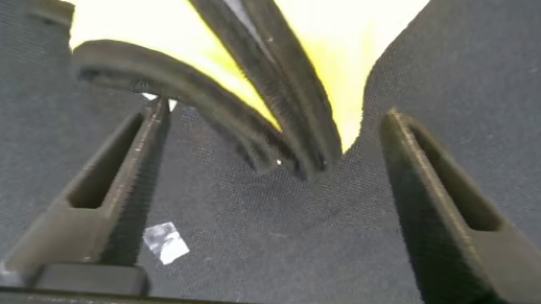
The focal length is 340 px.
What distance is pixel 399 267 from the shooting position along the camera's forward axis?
0.753 ft

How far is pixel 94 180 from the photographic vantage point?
89mm

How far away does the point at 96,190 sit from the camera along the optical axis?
0.288 feet

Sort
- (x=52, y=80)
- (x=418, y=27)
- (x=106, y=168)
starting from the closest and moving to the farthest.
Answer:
1. (x=106, y=168)
2. (x=52, y=80)
3. (x=418, y=27)

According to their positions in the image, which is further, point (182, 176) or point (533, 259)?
point (182, 176)

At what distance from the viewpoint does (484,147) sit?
0.226 meters

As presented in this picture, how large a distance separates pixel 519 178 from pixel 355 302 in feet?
0.446

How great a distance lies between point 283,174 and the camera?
198mm

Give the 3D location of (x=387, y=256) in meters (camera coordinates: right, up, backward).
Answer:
(0.075, -0.068, -0.226)

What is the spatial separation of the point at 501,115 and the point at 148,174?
221 mm

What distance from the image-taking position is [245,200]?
197mm

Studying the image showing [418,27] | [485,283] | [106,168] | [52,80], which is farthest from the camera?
[418,27]

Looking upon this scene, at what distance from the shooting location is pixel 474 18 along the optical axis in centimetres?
20.7

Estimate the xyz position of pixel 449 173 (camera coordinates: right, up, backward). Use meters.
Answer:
(0.053, -0.006, -0.105)

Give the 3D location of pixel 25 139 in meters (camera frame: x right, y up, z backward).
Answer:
(-0.127, 0.006, -0.164)

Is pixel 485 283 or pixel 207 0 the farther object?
pixel 207 0

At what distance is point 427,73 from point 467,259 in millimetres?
154

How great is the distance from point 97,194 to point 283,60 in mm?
64

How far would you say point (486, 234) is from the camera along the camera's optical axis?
0.086 m

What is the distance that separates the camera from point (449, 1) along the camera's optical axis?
7.88 inches

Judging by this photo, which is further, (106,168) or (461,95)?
(461,95)

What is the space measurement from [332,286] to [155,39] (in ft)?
0.614

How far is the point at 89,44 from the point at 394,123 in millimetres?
108
